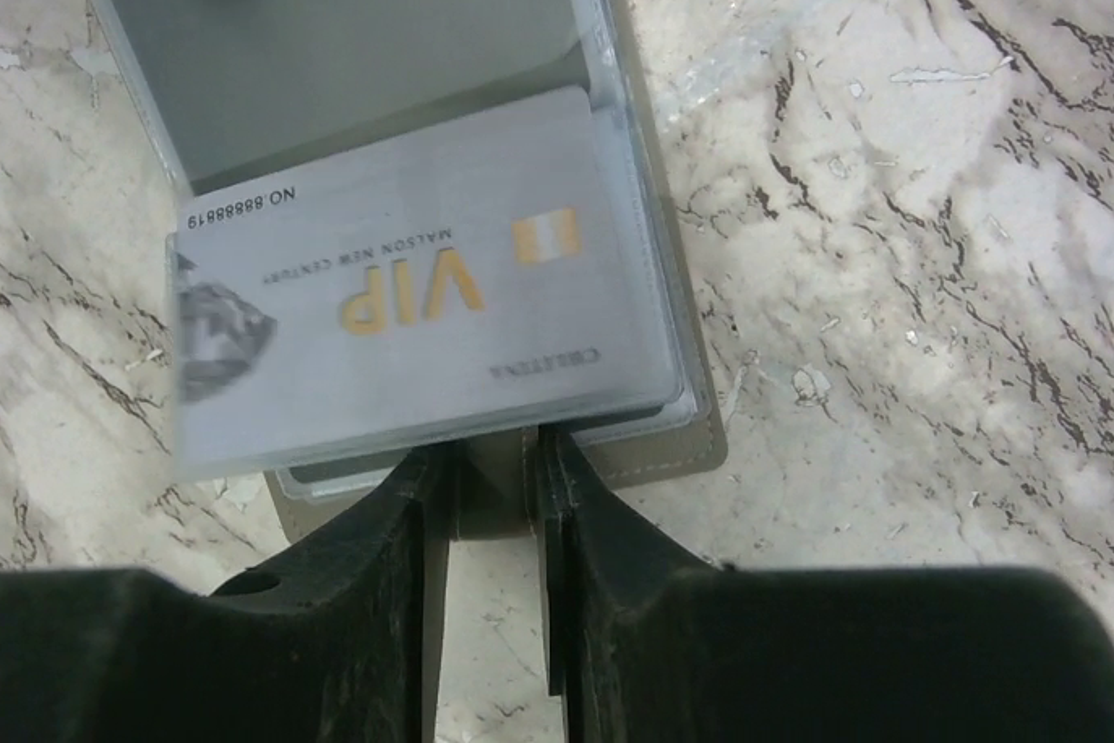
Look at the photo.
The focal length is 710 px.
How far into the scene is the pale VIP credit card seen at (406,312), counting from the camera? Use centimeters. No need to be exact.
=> 12 centimeters.
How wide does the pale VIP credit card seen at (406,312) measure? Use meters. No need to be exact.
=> 0.06 meters.
